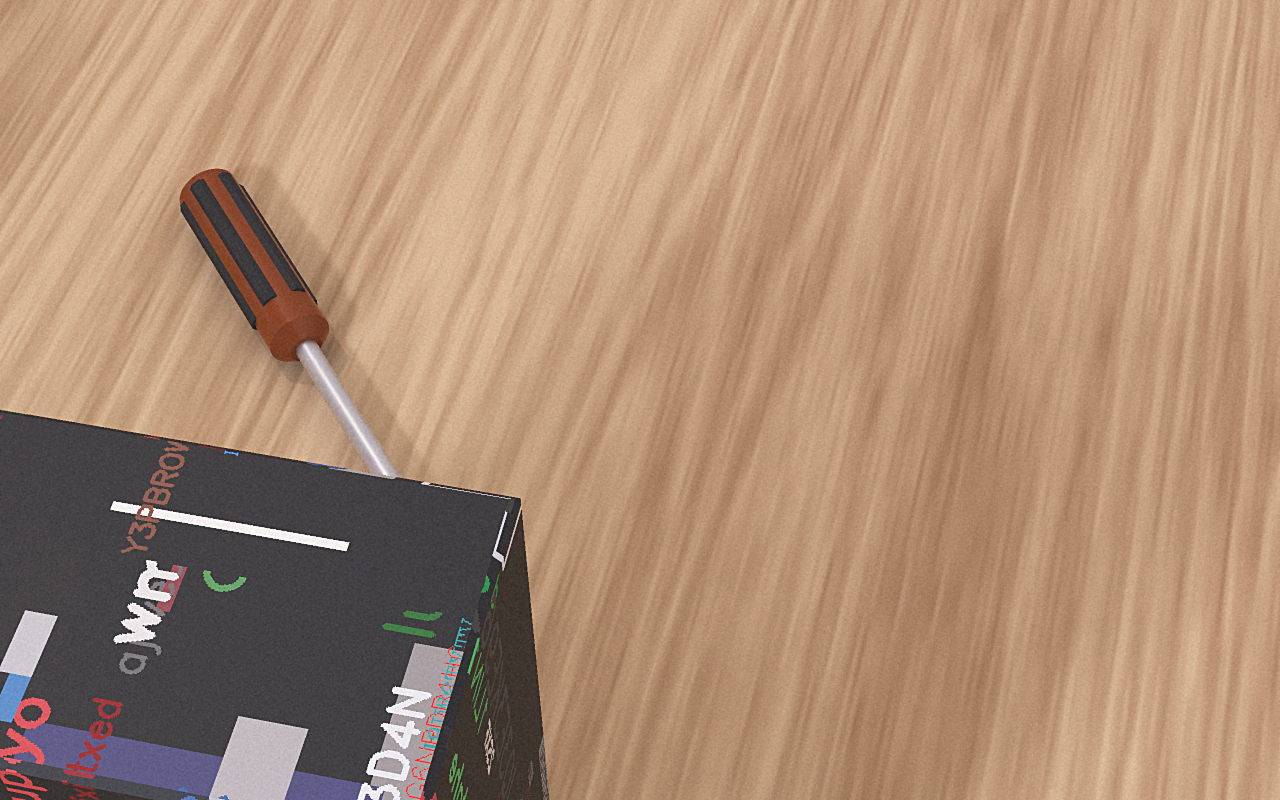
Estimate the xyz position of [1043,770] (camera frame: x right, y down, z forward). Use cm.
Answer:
(7.0, 6.4, 36.0)

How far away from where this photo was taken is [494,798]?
196mm

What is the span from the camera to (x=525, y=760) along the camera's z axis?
0.690ft

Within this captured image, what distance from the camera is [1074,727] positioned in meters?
0.365

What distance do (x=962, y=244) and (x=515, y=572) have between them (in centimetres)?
26.2

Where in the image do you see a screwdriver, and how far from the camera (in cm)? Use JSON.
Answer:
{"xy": [272, 295], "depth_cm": 40.8}

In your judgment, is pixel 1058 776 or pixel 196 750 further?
pixel 1058 776

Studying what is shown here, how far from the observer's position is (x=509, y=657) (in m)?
0.191

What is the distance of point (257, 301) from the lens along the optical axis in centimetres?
41.0

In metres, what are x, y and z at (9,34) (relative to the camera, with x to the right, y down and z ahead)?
(-0.143, -0.083, 0.473)

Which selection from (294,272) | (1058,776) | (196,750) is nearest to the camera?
(196,750)

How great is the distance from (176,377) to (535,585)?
0.288 feet

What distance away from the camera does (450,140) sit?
0.452 metres

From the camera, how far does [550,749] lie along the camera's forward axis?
364 millimetres

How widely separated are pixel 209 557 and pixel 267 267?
0.240 metres

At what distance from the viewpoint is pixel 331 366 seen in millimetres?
405

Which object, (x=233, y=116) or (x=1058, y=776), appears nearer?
(x=1058, y=776)

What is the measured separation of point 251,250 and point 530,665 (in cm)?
22.9
